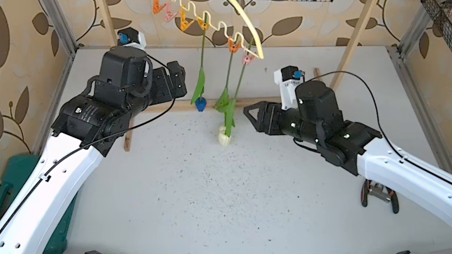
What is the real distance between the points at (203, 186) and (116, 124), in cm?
49.2
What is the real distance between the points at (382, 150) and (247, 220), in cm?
42.8
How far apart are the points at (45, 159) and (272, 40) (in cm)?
93.4
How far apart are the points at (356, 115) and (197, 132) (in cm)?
48.6
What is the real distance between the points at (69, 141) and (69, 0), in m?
0.789
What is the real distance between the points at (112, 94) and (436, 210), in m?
0.489
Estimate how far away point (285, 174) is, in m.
0.936
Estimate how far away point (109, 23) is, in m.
0.781
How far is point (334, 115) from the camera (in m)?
0.625
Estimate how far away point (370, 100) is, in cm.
68.3
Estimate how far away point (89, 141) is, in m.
0.454
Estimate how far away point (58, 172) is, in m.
0.438
